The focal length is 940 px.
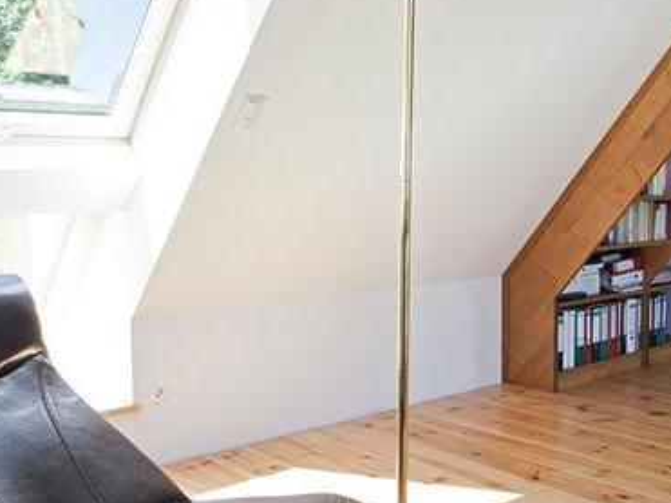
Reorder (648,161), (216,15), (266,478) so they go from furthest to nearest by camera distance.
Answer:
(648,161) > (266,478) > (216,15)

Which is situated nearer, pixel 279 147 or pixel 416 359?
pixel 279 147

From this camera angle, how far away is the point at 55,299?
374 centimetres

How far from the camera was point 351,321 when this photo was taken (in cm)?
407

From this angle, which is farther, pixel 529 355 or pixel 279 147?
pixel 529 355

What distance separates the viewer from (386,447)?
3.69 m

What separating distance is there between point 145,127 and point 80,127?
0.68ft

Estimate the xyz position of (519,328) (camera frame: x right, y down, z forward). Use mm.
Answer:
(898, 374, 4565)

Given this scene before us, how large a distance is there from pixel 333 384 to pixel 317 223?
2.77 feet

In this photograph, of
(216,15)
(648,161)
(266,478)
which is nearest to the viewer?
(216,15)

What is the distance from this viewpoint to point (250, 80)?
9.05ft

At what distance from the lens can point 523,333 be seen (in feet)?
14.9

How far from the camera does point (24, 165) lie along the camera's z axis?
3055 millimetres

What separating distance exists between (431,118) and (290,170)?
1.78 ft

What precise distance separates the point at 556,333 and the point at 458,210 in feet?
3.01

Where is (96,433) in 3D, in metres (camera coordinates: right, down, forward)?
(-0.50, 0.38, 2.10)

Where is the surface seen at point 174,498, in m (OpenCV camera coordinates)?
(-0.34, 0.52, 2.10)

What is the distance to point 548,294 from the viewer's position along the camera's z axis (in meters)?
4.38

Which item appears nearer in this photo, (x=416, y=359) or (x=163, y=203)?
(x=163, y=203)

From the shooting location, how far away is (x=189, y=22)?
2.91m

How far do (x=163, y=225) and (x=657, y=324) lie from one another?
9.88 feet

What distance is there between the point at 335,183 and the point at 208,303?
26.2 inches

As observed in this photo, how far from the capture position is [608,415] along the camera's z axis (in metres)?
4.04
